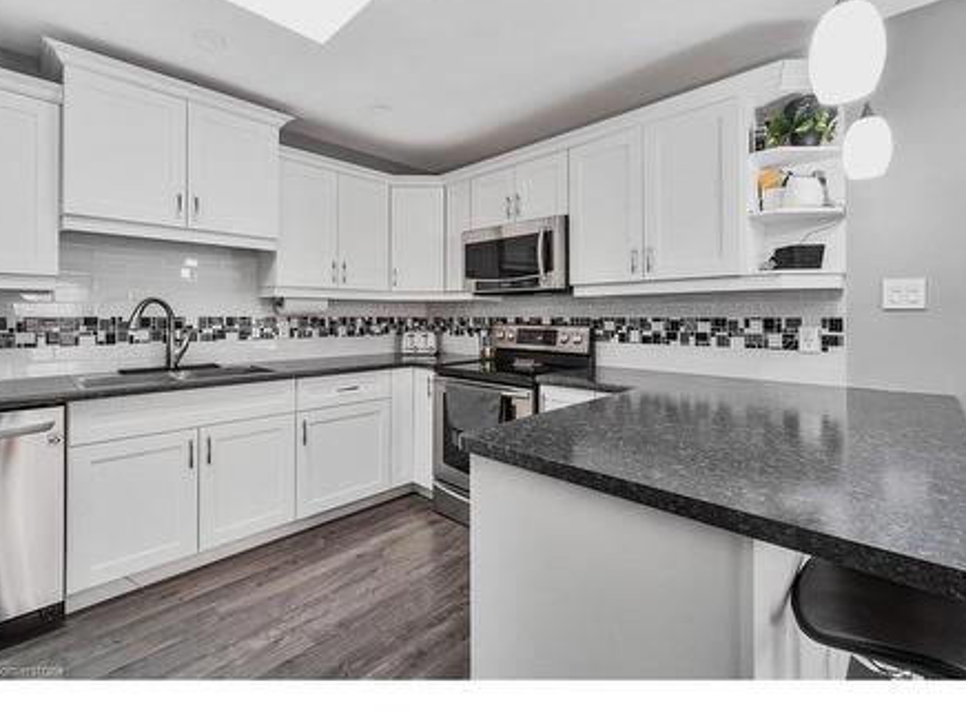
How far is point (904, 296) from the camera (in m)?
1.84
